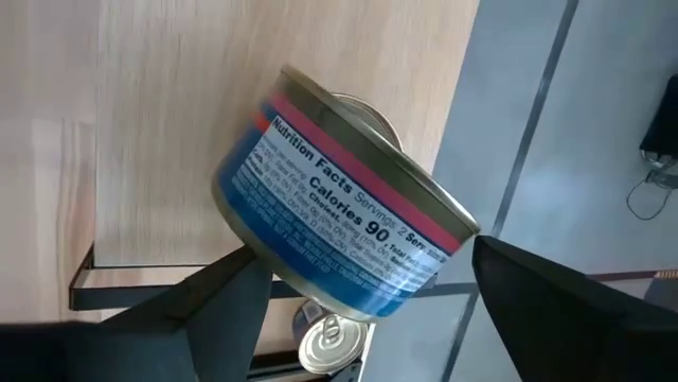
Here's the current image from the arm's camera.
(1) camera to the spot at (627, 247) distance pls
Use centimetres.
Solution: Looks like 244.6 centimetres.
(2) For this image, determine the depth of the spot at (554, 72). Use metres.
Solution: Close to 1.612 metres.
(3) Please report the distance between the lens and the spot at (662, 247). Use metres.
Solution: Approximately 2.662 metres.
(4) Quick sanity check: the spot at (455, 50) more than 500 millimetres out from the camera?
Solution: No.
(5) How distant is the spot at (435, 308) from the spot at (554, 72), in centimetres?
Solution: About 130.8 centimetres apart.
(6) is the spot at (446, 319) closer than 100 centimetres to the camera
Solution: No.
